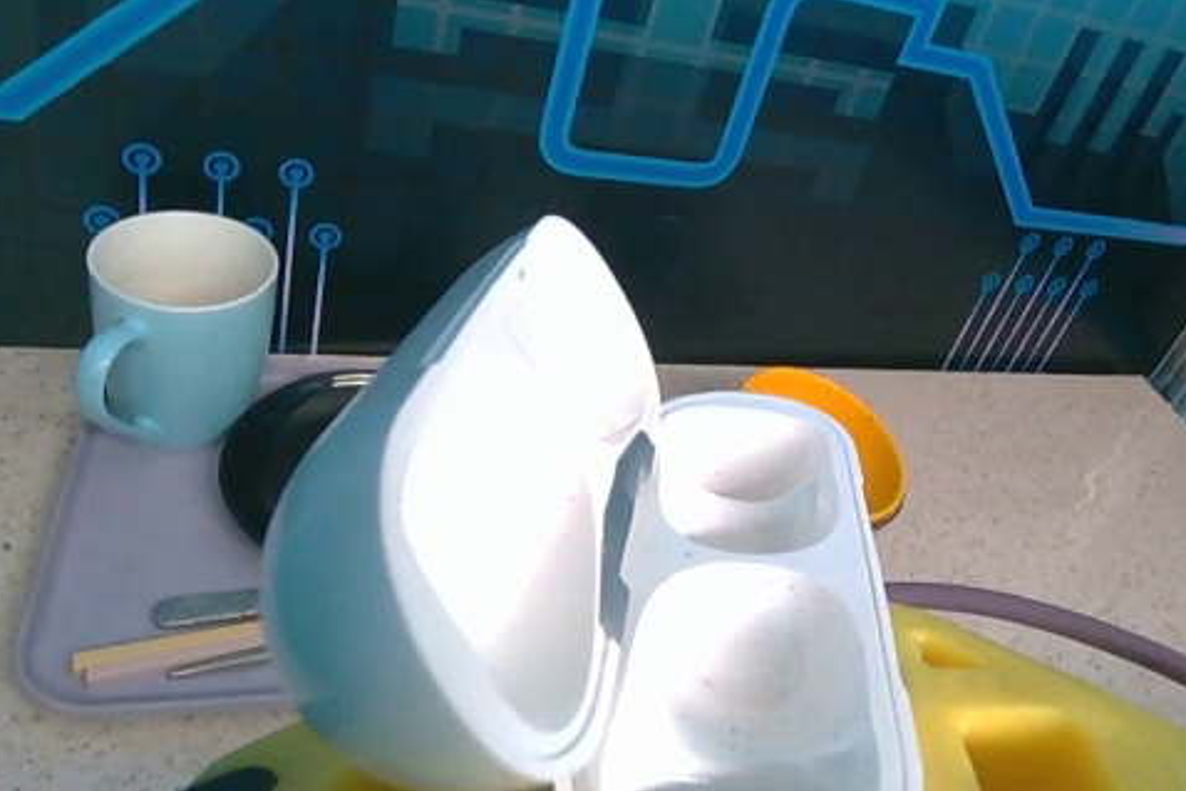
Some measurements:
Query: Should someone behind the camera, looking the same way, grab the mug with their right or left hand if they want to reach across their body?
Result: right
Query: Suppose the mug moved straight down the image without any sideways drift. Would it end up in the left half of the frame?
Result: yes
